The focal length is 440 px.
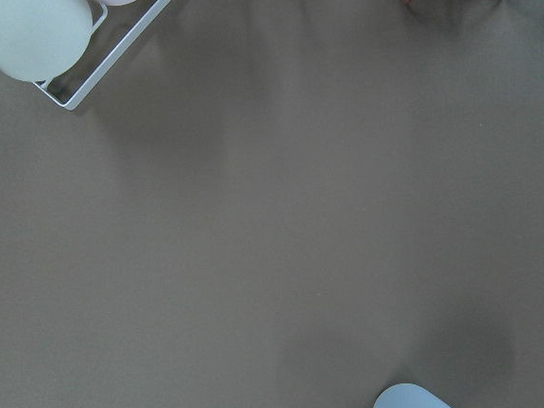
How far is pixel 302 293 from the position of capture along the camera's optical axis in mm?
375

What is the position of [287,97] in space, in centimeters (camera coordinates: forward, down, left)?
(37.8, -9.2, -1.3)

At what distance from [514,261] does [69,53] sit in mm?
382

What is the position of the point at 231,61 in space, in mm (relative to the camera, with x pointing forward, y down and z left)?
(378, -122, 35)

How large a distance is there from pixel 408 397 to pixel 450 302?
8.8 cm

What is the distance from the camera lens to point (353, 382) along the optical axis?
37.4 centimetres

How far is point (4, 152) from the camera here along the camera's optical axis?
1.230 ft

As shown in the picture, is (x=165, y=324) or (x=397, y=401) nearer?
(x=397, y=401)

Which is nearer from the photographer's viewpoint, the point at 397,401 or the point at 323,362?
the point at 397,401

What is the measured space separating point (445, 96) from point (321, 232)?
15.9cm

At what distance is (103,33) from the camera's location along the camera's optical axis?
37.3 cm

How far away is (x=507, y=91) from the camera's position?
0.379 metres

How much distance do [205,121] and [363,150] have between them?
0.452ft

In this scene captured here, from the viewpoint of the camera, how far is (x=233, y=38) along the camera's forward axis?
378mm

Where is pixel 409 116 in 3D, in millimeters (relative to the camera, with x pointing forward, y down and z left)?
(378, -75, -119)

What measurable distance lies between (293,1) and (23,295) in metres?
0.341

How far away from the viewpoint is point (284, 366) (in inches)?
14.70

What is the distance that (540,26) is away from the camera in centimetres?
38.0

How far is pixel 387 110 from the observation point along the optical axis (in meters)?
0.378

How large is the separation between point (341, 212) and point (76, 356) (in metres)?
0.256
